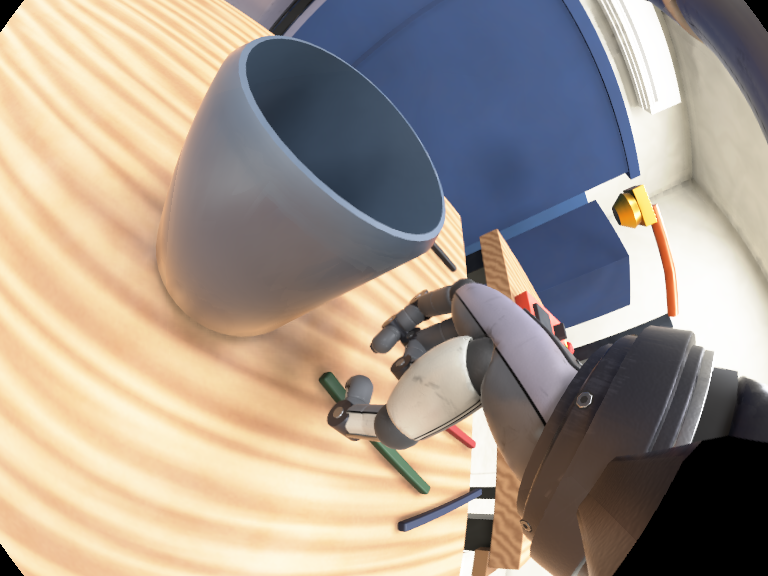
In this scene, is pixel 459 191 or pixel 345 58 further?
pixel 459 191

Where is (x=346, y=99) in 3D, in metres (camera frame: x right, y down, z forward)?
(-0.017, -0.088, 0.108)

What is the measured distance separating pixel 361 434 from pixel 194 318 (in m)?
0.089

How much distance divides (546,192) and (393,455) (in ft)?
4.622

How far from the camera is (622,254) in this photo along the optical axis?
0.874m

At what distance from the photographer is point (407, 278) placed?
0.872ft

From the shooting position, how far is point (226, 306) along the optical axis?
3.56 inches

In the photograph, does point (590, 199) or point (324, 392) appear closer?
point (324, 392)

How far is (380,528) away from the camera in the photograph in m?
0.138

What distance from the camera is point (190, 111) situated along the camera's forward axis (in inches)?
5.32

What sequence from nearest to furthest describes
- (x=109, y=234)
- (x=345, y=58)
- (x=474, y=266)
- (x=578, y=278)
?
(x=109, y=234) → (x=474, y=266) → (x=345, y=58) → (x=578, y=278)

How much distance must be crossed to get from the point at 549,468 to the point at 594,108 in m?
1.381

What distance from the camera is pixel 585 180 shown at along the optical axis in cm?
105.0

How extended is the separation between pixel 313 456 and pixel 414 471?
0.272ft

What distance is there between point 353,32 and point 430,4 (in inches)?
11.93

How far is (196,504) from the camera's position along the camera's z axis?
76 mm

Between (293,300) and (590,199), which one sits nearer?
(293,300)

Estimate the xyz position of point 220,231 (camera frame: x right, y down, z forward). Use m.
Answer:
(-0.042, -0.015, 0.062)

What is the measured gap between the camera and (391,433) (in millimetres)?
85

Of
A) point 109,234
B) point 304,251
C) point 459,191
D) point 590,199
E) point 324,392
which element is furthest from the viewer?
point 590,199

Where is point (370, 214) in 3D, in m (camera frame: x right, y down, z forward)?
(-0.007, -0.036, 0.134)

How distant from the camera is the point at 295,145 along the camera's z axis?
12.9 cm

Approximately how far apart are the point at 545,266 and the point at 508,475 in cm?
108.7
